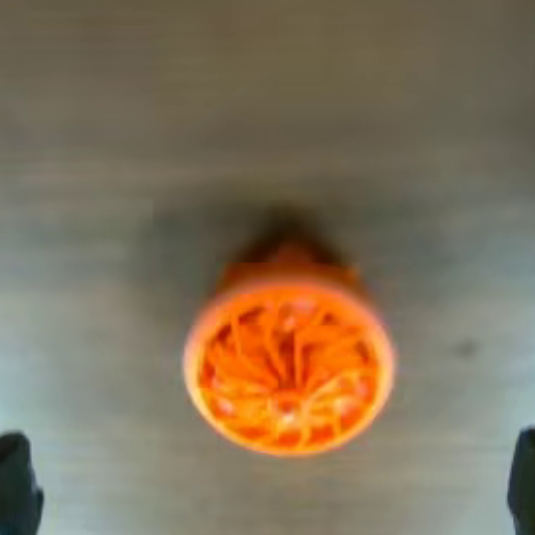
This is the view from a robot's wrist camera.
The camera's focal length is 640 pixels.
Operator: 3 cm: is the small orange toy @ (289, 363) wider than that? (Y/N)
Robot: Y.
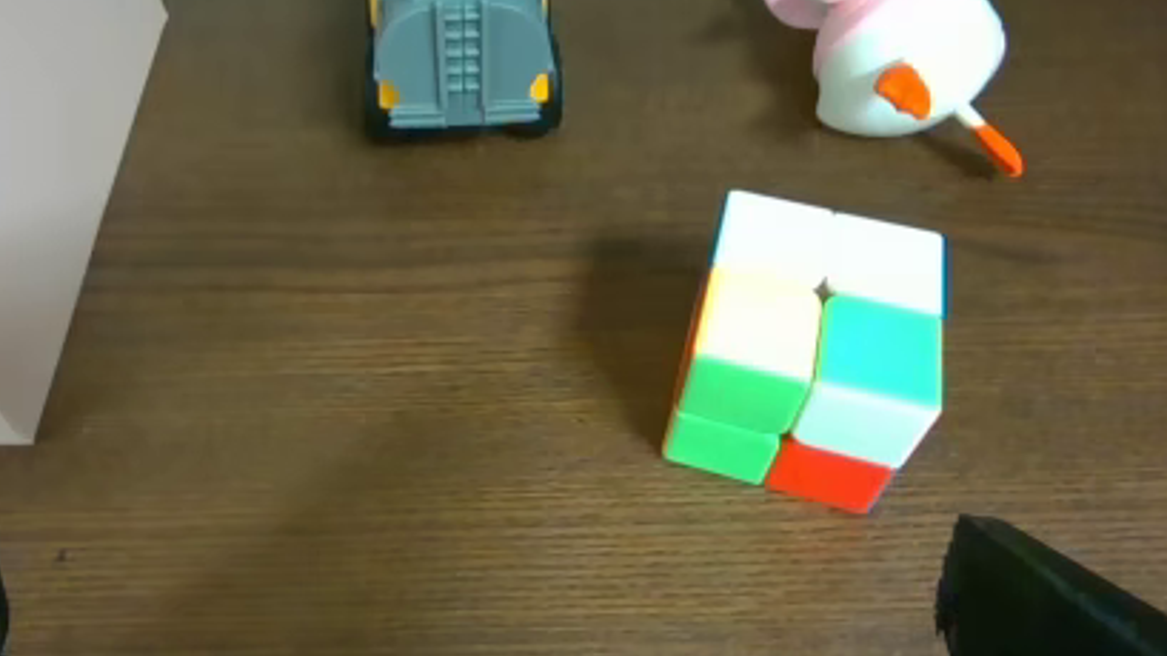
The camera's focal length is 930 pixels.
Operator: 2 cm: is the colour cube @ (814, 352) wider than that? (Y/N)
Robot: Y.
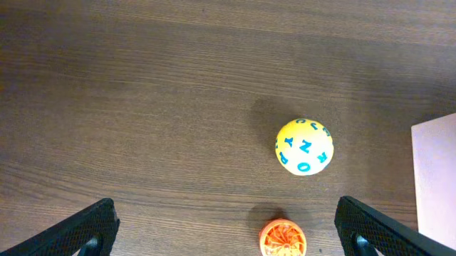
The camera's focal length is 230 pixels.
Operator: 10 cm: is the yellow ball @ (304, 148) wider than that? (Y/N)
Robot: N.
